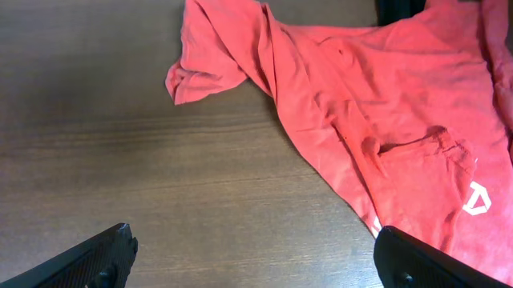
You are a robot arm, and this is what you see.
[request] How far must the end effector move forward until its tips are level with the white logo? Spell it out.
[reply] nineteen centimetres
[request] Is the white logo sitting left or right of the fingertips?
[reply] right
